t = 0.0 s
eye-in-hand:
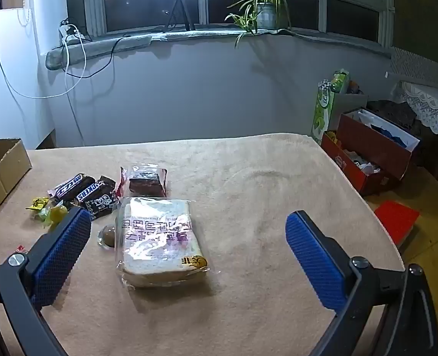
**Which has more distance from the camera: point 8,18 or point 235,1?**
point 235,1

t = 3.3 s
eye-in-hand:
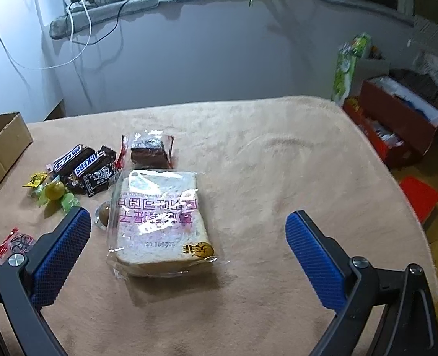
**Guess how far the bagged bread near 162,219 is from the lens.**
~0.196 m

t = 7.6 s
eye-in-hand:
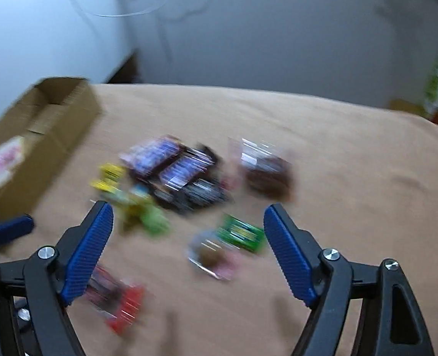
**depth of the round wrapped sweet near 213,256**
~0.194 m

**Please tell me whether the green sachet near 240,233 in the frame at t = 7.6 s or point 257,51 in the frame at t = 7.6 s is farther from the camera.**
point 257,51 in the frame at t = 7.6 s

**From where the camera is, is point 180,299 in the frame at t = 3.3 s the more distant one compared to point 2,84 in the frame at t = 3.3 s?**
nope

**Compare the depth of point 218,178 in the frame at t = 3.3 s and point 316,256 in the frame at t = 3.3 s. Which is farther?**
point 218,178 in the frame at t = 3.3 s

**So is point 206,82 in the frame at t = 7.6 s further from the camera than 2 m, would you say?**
nope

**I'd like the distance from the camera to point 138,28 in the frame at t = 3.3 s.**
~0.614 m

